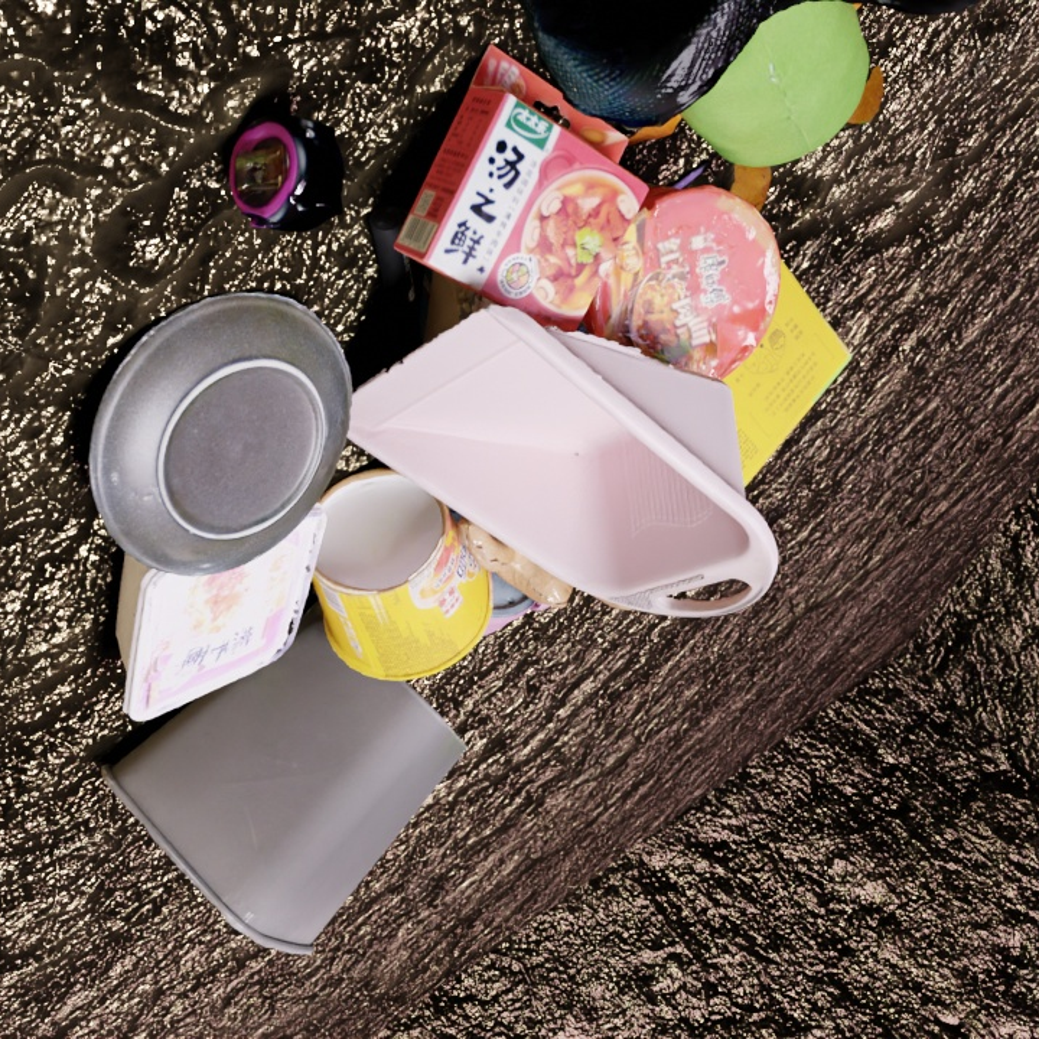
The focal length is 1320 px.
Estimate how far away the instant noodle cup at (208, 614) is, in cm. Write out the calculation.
Opposite edges: (318, 505), (129, 717)
True size across the view ~ 19.4 cm
Size in the image = sqrt((318 - 129)**2 + (717 - 505)**2) = 284 px
Distance from the camera = focal length * true size / size in the image = 1320 * 19.4 / 284 = 90.2 cm
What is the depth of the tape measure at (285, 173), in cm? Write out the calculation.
Opposite edges: (227, 172), (344, 172)
True size across the view ~ 5.9 cm
Size in the image = 344 - 227 = 117 px
Distance from the camera = focal length * true size / size in the image = 1320 * 5.9 / 117 = 66.6 cm
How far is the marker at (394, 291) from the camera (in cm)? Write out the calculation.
Opposite edges: (386, 207), (415, 347)
True size across the view ~ 8.9 cm
Size in the image = sqrt((415 - 386)**2 + (347 - 207)**2) = 143 px
Distance from the camera = focal length * true size / size in the image = 1320 * 8.9 / 143 = 82.2 cm
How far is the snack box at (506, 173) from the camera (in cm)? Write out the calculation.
Opposite edges: (555, 88), (428, 336)
True size across the view ~ 16.0 cm
Size in the image = sqrt((555 - 428)**2 + (336 - 88)**2) = 279 px
Distance from the camera = focal length * true size / size in the image = 1320 * 16.0 / 279 = 75.7 cm
